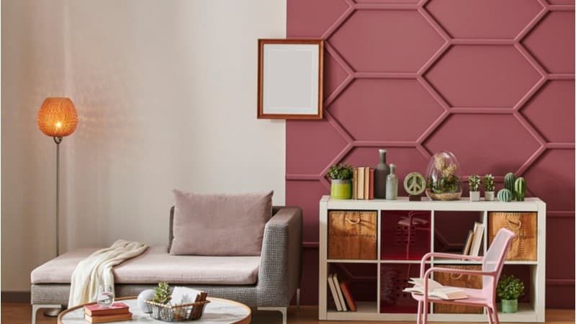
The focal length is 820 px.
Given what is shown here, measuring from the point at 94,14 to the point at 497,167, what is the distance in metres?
2.77

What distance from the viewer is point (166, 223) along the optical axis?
5.36 metres

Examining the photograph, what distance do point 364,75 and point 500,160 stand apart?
1024mm

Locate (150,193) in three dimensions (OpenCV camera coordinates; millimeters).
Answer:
(-897, 205, 5340)

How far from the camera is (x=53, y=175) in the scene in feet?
17.5

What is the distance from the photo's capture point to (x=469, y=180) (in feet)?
16.6

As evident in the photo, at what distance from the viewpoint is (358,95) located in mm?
5258

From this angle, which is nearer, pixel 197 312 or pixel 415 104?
pixel 197 312

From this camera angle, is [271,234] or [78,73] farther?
[78,73]

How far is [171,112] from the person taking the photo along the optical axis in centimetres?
532

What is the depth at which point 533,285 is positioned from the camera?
5.00 metres

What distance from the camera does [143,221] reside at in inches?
210

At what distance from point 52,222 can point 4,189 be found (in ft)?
1.26

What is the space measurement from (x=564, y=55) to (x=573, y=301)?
157 centimetres

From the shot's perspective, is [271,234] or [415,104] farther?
[415,104]

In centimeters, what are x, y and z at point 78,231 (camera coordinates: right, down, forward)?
(-138, 46, 535)

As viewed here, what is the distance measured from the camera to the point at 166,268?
14.6 ft

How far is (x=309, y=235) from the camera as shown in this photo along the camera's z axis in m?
5.30

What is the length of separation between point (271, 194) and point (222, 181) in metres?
0.49

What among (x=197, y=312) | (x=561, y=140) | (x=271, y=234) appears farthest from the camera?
(x=561, y=140)

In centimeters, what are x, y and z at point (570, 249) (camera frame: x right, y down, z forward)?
(181, 56, 522)

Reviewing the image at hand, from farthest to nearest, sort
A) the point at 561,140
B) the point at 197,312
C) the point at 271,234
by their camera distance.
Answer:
the point at 561,140 > the point at 271,234 > the point at 197,312

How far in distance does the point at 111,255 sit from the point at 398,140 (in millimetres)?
1935
